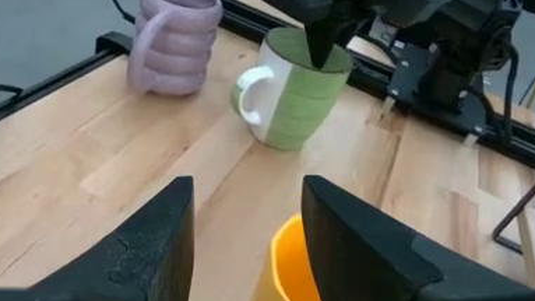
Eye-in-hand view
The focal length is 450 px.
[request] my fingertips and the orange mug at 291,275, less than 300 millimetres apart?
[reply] yes
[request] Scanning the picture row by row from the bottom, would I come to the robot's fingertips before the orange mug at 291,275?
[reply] no
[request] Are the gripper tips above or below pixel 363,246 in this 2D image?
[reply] above
